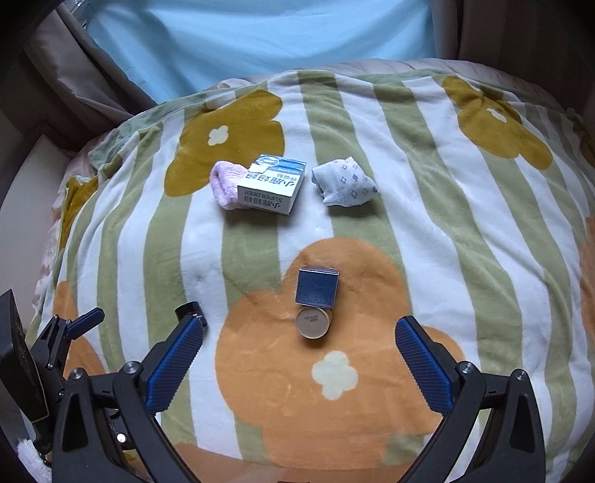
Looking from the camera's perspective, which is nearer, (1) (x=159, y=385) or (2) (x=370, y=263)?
(1) (x=159, y=385)

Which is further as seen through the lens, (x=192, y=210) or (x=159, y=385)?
(x=192, y=210)

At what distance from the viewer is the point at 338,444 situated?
6.73 inches

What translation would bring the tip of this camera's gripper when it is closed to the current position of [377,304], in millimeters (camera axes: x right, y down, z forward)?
(83, 17, 97)

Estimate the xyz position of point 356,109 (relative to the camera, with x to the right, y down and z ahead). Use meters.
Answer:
(0.106, -0.260, 0.340)

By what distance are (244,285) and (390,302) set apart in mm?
165

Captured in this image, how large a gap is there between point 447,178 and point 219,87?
1.766ft

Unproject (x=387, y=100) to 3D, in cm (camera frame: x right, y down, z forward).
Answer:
(17.0, -29.3, 33.6)

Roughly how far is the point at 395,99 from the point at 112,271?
59.1cm

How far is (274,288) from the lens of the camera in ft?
0.830

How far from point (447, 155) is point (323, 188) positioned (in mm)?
217

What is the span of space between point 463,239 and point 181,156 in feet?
1.604

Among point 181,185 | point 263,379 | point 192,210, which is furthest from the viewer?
point 181,185

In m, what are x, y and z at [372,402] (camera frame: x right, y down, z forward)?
(0.074, 0.146, 0.181)

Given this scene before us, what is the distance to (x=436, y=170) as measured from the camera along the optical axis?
0.276 m

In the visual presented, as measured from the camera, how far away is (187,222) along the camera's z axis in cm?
30.4

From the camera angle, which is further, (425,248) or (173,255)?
(173,255)

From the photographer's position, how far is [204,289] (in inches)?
10.82

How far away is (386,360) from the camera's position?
19.7 cm

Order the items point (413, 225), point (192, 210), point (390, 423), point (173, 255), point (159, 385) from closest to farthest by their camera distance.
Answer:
1. point (159, 385)
2. point (390, 423)
3. point (413, 225)
4. point (173, 255)
5. point (192, 210)

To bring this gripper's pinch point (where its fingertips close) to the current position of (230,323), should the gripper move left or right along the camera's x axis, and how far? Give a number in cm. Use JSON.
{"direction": "left", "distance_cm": 8.3}

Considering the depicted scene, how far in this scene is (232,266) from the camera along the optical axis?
26.7 cm

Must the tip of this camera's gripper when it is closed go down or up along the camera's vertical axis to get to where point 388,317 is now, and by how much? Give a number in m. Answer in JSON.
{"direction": "down", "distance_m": 0.029}

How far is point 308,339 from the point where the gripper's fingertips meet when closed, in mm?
115

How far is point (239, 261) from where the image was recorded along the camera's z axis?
266 millimetres

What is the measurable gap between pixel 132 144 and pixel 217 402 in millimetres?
573

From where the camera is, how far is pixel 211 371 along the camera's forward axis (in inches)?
9.46
